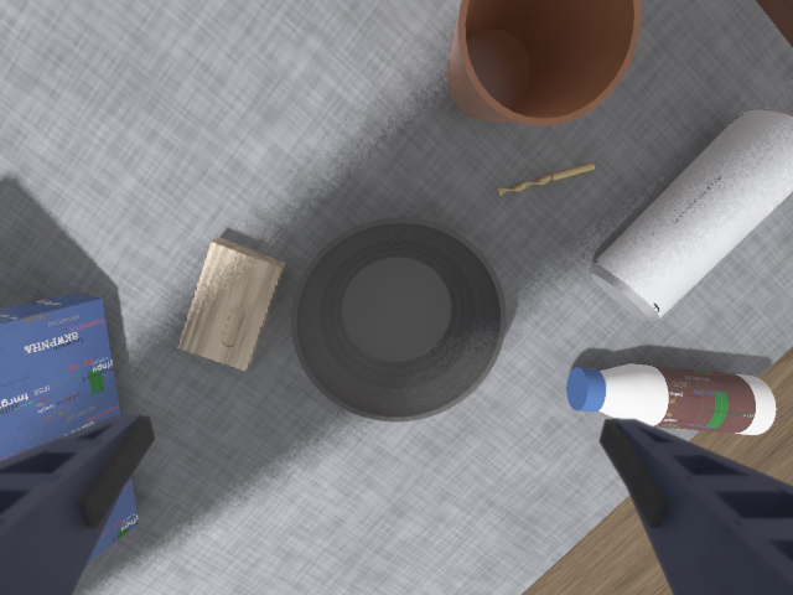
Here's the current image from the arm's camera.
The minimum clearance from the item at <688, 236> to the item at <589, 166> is 4.1 centimetres.
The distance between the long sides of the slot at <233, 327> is 1.0 centimetres.
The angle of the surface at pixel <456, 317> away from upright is 45 degrees.
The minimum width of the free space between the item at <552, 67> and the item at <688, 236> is 9.7 centimetres.
